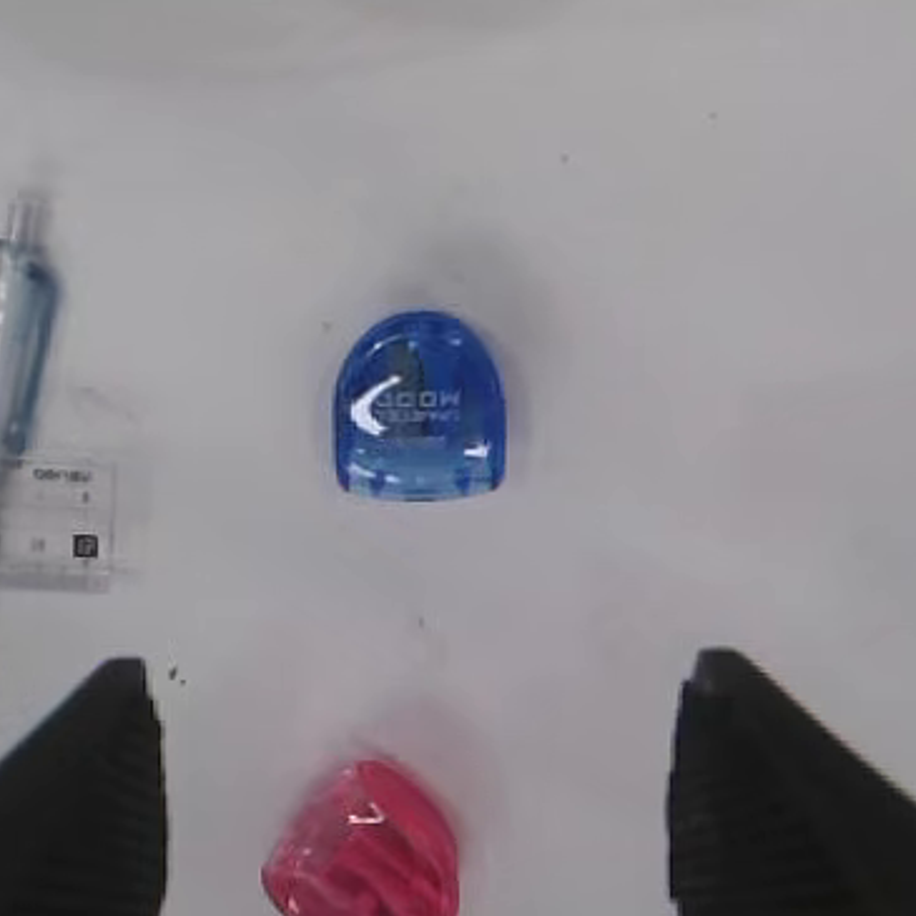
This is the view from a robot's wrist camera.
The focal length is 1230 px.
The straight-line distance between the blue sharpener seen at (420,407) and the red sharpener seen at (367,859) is 10.0 centimetres.
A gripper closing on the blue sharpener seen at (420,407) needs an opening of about 3.6 centimetres.
